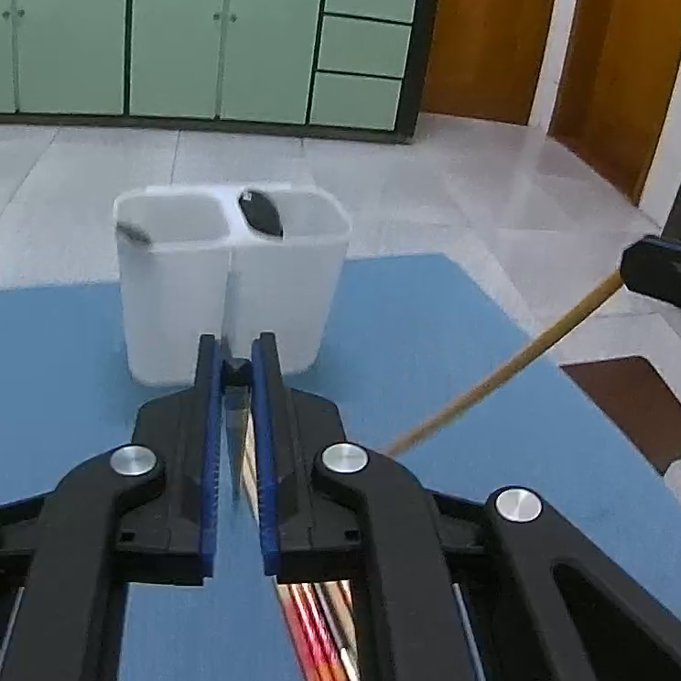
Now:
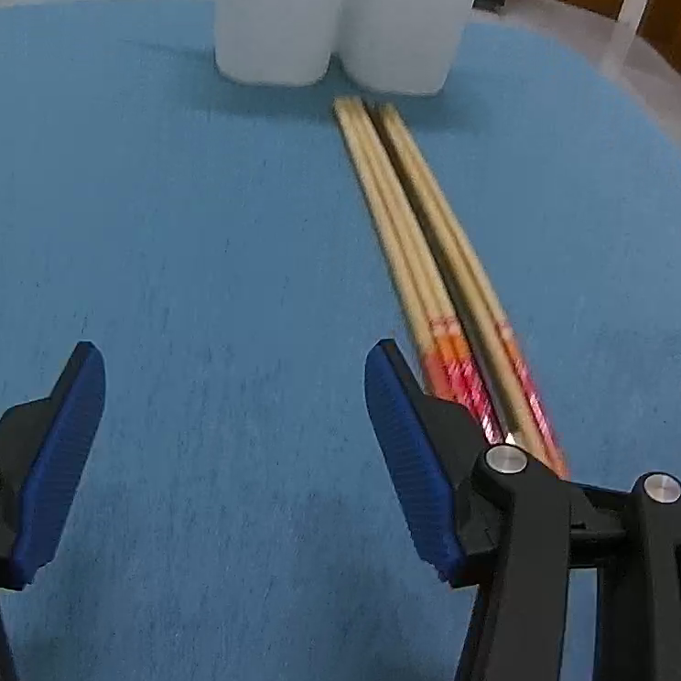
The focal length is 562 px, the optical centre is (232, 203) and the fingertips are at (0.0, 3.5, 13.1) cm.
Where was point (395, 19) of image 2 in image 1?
[270, 322]
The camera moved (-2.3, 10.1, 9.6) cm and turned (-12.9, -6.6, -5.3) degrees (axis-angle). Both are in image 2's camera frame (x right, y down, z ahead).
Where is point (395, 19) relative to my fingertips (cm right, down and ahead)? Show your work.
Same point in image 1: (270, 322)
Lens distortion: too large to triangulate
Depth by eye ≈ 28.4 cm
Right of the camera ≈ 8.9 cm
Down from the camera ≈ -10.0 cm
From the fingertips = (right, down, depth) - fingertips = (8.9, -10.0, 28.4) - (0.0, 3.5, 13.1) = (8.9, -13.5, 15.3) cm
Would the fingertips close on that exact spot? no
